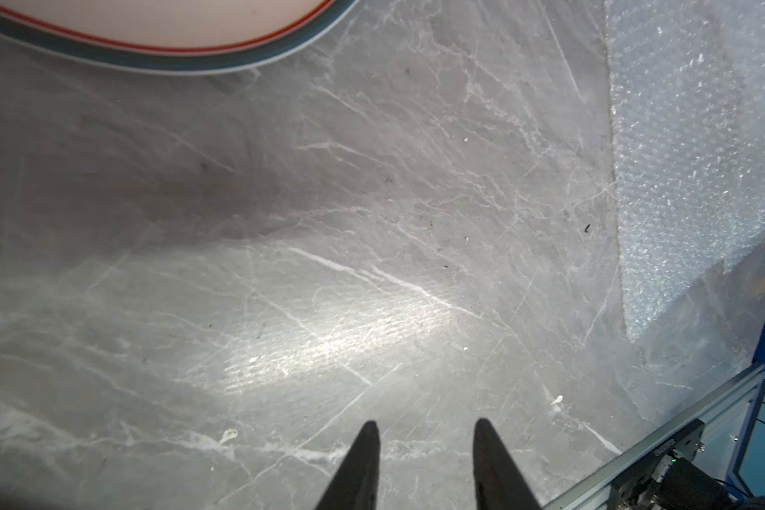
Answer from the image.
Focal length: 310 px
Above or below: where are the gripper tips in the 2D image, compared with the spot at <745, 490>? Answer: above
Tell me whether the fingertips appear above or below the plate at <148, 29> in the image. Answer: below
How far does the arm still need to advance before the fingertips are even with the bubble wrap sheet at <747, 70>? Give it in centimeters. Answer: approximately 25.3 cm
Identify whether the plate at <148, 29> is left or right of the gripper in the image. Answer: left
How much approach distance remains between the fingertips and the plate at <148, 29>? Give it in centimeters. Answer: approximately 5.1 cm
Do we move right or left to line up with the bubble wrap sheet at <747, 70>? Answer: right
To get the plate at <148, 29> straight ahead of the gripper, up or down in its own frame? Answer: up
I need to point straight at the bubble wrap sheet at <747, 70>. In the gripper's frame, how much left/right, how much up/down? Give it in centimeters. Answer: right 28.0 cm and up 10.4 cm
